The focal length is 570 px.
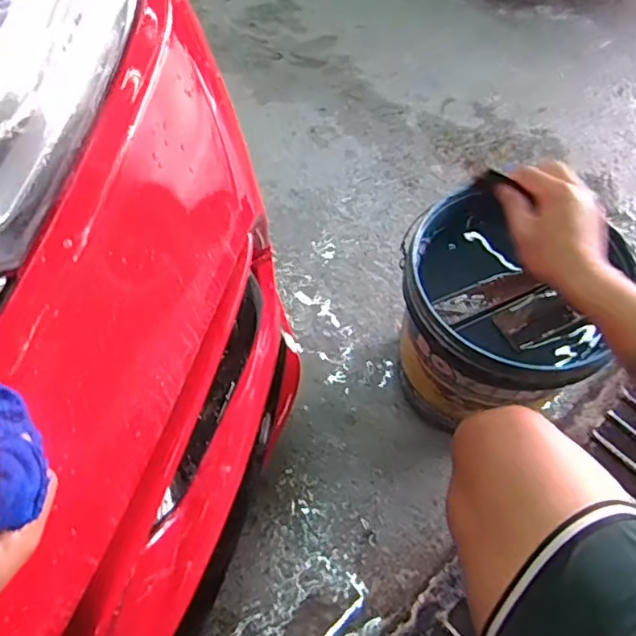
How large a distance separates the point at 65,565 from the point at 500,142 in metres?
1.27

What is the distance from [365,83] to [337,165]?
1.100 ft

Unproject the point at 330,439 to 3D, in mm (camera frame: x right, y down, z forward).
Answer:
(21, 207, 964)

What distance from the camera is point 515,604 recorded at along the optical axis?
529mm

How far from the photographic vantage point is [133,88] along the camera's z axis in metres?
0.42

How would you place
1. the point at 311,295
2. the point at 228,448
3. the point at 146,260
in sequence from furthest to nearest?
the point at 311,295, the point at 228,448, the point at 146,260

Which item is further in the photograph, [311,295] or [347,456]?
[311,295]

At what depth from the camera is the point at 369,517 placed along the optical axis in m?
0.90

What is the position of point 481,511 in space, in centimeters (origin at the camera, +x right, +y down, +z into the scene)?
(17.9, 21.3, 61.8)

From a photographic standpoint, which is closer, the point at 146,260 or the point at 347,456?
the point at 146,260

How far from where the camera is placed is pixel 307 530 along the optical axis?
897 mm

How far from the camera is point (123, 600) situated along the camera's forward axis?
1.881ft

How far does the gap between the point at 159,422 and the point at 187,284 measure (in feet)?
0.37

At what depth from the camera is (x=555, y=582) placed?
0.52 meters

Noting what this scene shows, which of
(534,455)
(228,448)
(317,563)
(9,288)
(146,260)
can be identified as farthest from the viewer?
(317,563)

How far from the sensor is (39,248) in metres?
0.37

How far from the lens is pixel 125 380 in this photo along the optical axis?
426 millimetres

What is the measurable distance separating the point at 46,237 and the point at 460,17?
156.2 centimetres

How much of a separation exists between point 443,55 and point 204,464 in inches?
50.10

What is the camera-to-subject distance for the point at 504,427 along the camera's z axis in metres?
0.62

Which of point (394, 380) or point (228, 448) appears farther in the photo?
point (394, 380)

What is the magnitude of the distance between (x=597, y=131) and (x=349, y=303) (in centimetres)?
81.3

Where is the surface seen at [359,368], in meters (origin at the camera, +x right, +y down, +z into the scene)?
(0.076, 0.092, 1.037)
